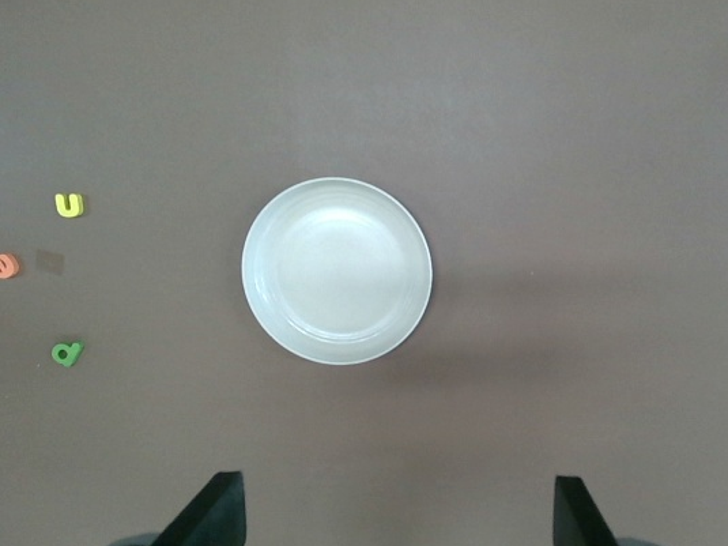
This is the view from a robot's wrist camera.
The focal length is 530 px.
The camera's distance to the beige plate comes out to 57 centimeters.
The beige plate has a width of 20 centimeters.
